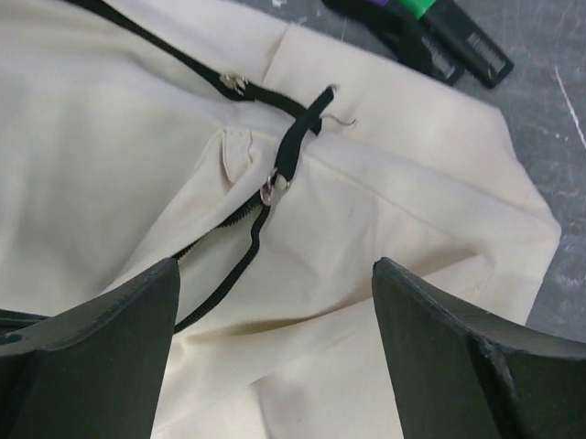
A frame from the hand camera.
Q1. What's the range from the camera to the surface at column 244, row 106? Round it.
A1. 22 centimetres

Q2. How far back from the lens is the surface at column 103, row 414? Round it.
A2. 8 centimetres

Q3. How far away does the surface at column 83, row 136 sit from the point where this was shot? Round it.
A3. 20 centimetres

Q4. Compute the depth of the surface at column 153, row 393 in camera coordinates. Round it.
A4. 12 centimetres

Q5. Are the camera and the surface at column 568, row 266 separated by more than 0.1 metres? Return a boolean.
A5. true

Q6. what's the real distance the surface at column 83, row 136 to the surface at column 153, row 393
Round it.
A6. 14 centimetres

